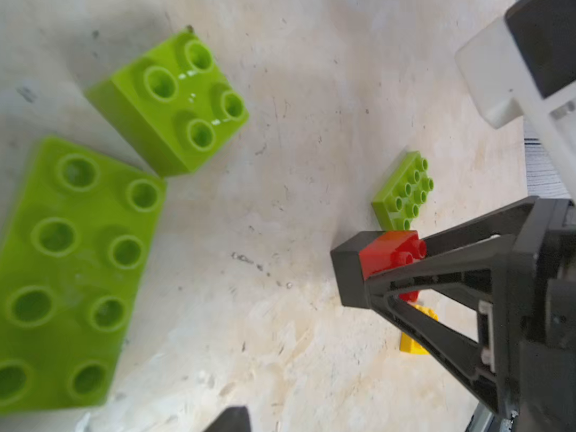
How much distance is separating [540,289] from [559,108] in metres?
0.052

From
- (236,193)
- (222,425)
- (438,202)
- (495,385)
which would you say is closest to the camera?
(222,425)

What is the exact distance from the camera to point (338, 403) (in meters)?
0.194

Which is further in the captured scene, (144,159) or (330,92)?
(330,92)

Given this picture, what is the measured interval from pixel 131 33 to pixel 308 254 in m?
0.105

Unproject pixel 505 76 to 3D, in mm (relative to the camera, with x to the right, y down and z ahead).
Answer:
(63, -39, 93)

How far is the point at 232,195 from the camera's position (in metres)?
0.151

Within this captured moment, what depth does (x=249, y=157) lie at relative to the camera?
0.157 m

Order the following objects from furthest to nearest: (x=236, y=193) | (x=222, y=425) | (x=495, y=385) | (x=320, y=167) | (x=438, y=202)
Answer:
(x=438, y=202) → (x=320, y=167) → (x=236, y=193) → (x=495, y=385) → (x=222, y=425)

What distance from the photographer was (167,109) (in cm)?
11.6

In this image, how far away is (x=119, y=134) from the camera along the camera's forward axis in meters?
0.125

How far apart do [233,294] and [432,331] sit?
0.083 metres

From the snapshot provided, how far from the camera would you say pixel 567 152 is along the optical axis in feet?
0.294

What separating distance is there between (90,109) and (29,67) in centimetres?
1.5

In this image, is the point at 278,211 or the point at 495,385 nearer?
the point at 495,385

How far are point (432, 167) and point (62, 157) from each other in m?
0.248

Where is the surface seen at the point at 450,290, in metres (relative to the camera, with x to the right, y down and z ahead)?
(0.061, 0.026, 0.125)

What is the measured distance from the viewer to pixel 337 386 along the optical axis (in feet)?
0.632

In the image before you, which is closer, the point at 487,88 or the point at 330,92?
the point at 487,88

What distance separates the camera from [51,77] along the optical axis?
4.50 inches

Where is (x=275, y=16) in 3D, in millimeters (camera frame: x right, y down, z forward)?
(-4, -84, 168)

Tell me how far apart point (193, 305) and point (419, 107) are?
21.5 centimetres

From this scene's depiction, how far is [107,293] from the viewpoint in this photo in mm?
112
